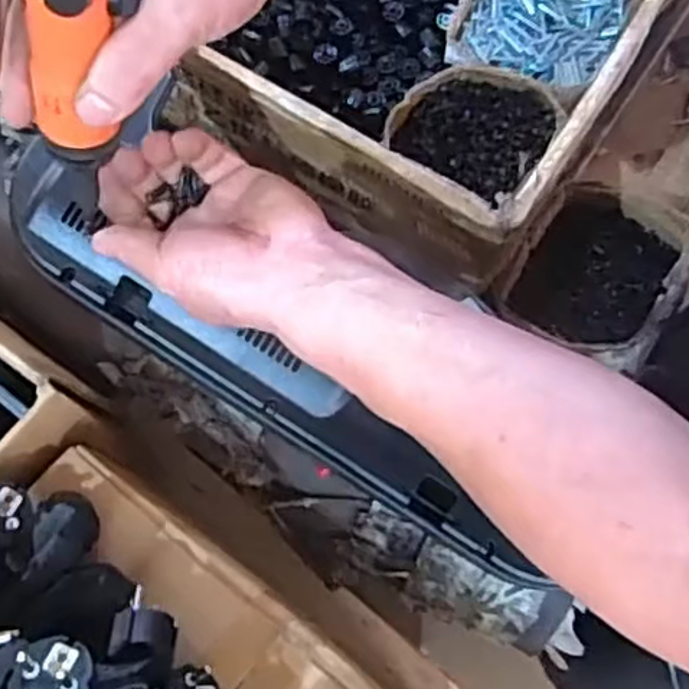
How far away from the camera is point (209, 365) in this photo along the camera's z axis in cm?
56.2

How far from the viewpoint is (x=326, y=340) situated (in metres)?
0.449

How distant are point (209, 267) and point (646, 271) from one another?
0.493 m

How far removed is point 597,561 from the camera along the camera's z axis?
1.296ft

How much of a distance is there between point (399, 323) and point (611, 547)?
14.4cm

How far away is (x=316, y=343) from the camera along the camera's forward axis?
451mm

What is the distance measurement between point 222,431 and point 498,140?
382 millimetres

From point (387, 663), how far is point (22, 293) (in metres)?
0.423

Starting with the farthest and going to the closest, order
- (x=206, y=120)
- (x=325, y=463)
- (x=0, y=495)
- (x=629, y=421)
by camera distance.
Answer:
(x=206, y=120) > (x=325, y=463) > (x=0, y=495) > (x=629, y=421)

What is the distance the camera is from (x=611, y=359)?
0.750 meters

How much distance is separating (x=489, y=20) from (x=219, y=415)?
48.3cm

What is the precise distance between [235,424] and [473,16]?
0.480m

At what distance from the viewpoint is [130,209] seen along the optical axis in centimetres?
52.3

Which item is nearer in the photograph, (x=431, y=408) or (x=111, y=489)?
(x=431, y=408)

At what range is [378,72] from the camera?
0.828 metres

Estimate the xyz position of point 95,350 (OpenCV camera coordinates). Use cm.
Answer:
(-18.2, 0.5, 63.7)

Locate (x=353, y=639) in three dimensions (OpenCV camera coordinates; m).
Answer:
(0.008, 0.249, 0.742)

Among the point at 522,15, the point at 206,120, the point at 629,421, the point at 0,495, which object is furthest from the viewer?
the point at 522,15

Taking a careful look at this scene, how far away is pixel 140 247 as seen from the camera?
1.599ft

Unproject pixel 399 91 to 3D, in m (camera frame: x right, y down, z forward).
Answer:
(0.052, -0.237, 0.815)

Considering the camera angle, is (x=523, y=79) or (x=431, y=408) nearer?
(x=431, y=408)

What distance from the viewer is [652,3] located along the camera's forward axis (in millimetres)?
707

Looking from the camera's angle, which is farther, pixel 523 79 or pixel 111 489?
pixel 523 79
